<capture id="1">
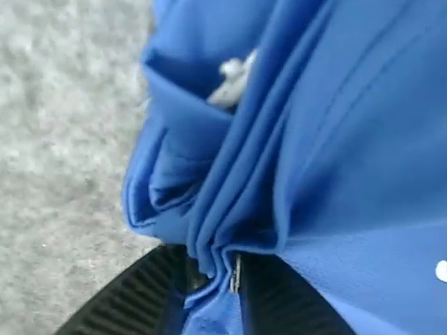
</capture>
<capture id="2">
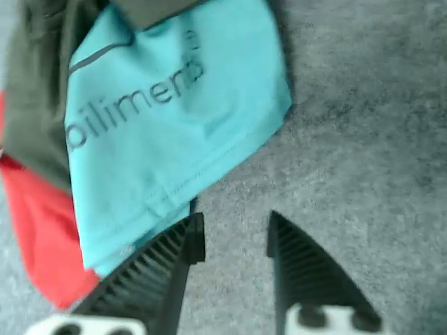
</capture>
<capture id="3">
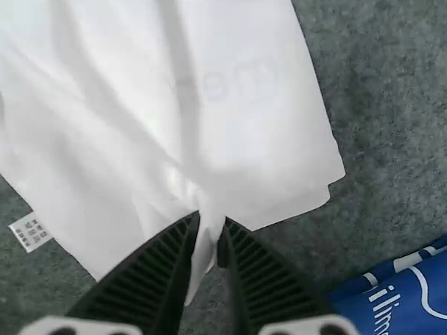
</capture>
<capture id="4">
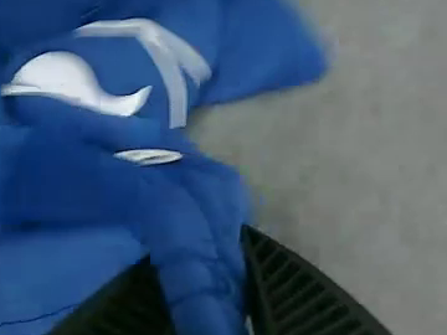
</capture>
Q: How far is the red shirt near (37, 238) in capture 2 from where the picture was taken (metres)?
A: 0.222
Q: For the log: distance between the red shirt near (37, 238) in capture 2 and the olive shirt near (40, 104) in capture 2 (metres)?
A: 0.097
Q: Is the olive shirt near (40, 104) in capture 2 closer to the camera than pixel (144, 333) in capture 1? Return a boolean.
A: false
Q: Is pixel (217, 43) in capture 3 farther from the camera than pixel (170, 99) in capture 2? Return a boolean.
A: false
